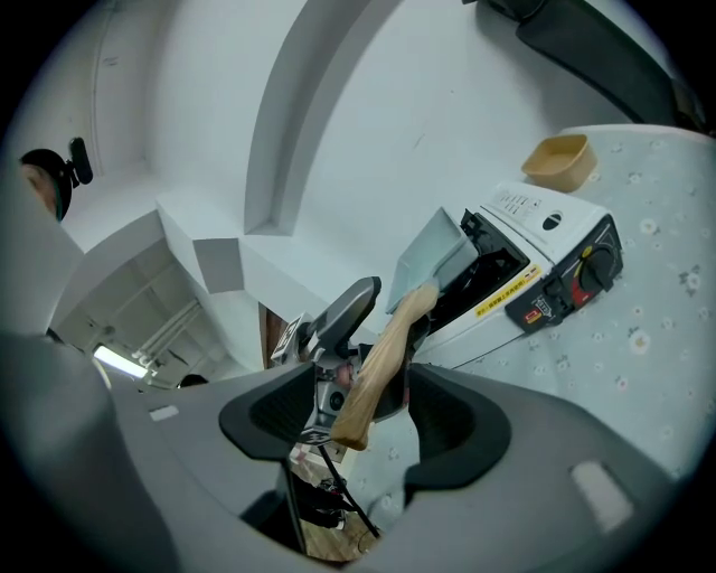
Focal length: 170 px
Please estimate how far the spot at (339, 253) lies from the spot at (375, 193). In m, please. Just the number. 0.299
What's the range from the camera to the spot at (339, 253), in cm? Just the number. 72.1
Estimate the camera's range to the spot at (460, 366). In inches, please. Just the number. 8.4
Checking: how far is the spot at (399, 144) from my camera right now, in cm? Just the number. 40.3
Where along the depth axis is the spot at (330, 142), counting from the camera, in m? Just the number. 0.457
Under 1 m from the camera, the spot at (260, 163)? Yes.
